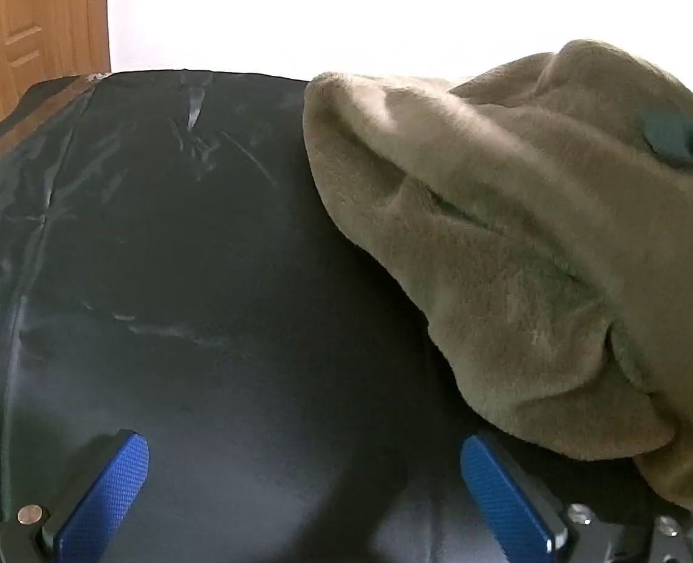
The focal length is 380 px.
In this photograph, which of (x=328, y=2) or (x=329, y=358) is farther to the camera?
(x=328, y=2)

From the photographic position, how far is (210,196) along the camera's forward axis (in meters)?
0.225

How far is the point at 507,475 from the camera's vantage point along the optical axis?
0.288 ft

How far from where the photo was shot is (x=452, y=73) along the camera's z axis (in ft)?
4.287

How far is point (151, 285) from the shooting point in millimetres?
172

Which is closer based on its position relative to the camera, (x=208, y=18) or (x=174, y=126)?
(x=174, y=126)

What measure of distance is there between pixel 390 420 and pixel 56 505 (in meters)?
0.132

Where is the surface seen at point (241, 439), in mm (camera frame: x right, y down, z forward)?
(-41, 62, 134)

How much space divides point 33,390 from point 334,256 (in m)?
0.172

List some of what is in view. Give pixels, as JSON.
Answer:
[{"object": "bunched fleece garment", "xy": [556, 274]}]

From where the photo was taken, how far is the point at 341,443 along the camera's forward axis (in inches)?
5.61

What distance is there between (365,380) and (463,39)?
1511 millimetres

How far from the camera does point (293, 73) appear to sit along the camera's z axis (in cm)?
132.1

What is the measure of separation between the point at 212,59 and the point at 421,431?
61.27 inches

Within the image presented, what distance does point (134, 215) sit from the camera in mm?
201

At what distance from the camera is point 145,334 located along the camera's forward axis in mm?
154

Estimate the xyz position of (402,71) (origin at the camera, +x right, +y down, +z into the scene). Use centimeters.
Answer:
(24.0, -83.5, 131.7)

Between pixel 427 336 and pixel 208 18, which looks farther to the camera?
pixel 208 18
